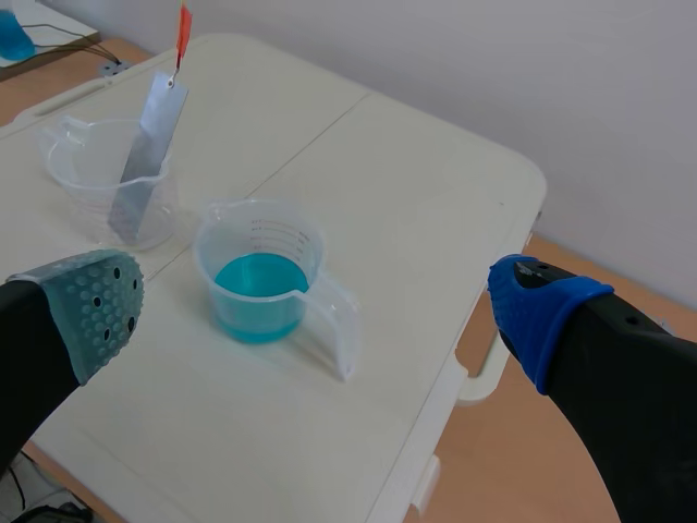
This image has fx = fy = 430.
**If I'm looking through this camera, how far away is pixel (274,240)?**
approx. 35.8 cm

**Okay, pixel (415,276) versus pixel (345,316): which one's closer to the camera?**
pixel (345,316)

**From the camera's point of view, which is nearer: pixel (321,201) or pixel (592,347)?**
pixel (592,347)

